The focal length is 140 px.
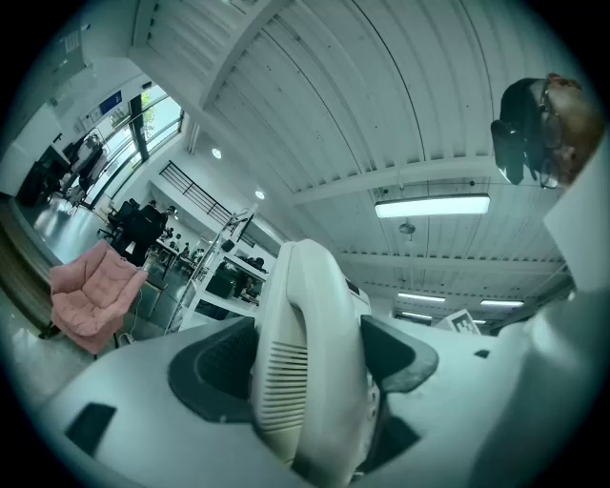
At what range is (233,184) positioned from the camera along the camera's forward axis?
698.1cm

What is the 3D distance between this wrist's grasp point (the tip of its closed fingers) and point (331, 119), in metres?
1.705

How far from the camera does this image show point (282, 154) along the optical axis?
5.852 ft

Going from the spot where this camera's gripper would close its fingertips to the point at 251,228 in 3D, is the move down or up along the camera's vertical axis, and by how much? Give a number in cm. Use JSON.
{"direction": "up", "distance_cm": 23.8}

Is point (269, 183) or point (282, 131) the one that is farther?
point (269, 183)

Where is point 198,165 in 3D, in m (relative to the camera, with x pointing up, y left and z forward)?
(3.808, 5.194, 5.464)

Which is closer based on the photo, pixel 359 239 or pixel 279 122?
pixel 279 122

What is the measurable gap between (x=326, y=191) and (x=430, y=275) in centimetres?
311.8

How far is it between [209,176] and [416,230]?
26.903 feet

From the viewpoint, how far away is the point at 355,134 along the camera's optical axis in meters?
1.216

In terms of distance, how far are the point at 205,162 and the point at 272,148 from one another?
653.6 cm

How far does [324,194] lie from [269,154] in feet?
3.290

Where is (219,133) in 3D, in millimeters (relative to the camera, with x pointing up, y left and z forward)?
(1470, 1151, 1459)

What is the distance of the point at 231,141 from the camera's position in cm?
156.5

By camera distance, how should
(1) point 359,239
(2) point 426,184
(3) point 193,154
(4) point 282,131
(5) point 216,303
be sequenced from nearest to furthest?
(5) point 216,303
(2) point 426,184
(4) point 282,131
(1) point 359,239
(3) point 193,154

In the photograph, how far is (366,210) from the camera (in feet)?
6.748

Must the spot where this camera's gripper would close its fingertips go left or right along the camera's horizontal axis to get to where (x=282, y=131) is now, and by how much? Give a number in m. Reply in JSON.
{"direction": "left", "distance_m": 0.292}

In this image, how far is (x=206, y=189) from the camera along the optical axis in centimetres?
589.2

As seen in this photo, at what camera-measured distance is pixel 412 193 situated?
147.5 cm

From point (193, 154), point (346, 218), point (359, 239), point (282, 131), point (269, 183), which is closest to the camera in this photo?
point (282, 131)

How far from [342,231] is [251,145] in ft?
7.146

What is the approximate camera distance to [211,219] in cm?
619.4

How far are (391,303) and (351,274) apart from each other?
221.0 cm

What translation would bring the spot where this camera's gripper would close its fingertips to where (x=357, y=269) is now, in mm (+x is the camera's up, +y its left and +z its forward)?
(-693, -1507, 3903)

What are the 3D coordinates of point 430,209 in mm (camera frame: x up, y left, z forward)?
(347, -1241, 1146)

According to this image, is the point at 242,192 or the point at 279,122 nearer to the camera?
the point at 279,122

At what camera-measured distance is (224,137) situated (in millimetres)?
1499
